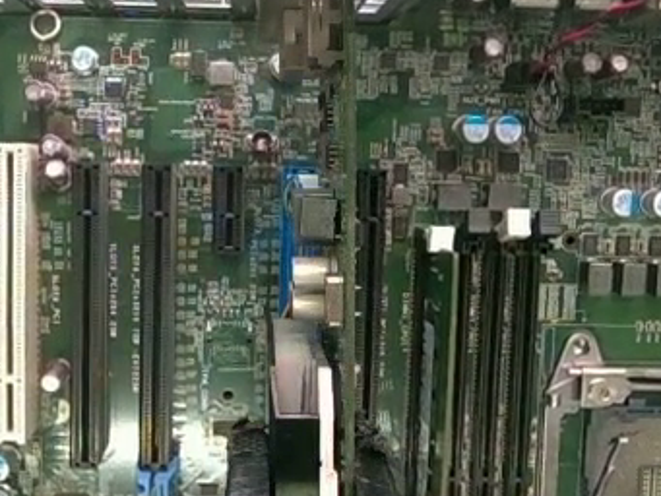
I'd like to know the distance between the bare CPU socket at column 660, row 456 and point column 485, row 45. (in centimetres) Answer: About 13.7 cm
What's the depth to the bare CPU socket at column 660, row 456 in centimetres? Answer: About 24.7 cm
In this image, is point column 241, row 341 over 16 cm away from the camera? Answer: Yep
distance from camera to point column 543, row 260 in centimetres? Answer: About 23.7 cm
